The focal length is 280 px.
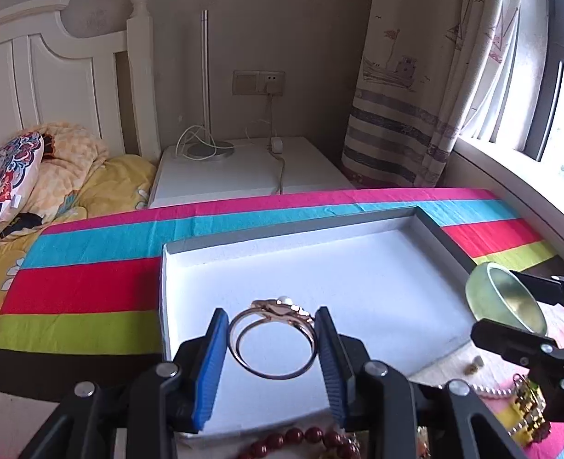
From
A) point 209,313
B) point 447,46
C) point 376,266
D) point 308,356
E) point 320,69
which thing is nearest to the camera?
point 308,356

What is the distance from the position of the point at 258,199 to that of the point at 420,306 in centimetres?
23.4

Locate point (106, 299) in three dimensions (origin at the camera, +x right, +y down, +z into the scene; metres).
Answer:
(-0.161, 0.062, 0.218)

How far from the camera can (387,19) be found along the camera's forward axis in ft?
1.909

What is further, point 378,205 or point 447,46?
point 447,46

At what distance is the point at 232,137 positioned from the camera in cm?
95.9

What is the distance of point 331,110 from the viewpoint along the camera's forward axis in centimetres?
99.7

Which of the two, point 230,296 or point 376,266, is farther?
point 376,266

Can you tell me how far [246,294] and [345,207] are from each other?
7.53 inches

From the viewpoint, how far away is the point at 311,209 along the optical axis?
35.4 cm

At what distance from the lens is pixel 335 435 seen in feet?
0.442

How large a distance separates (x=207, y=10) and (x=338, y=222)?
2.505ft

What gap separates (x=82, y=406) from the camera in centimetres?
5.2

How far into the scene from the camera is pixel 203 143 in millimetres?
871

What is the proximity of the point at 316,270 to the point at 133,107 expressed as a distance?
2.708ft

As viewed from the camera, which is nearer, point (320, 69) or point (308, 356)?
point (308, 356)

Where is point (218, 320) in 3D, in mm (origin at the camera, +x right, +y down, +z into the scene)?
(-25, 36, 107)

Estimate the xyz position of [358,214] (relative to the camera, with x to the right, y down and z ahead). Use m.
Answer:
(0.082, -0.016, 0.296)

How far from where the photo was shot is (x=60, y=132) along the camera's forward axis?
2.128ft

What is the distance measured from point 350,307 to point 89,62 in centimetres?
97.0

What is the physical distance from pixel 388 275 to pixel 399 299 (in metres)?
0.032

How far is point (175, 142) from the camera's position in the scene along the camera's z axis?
904 millimetres

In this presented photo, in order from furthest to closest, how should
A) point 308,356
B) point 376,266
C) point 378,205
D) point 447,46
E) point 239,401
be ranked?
point 447,46 > point 378,205 > point 376,266 > point 308,356 > point 239,401
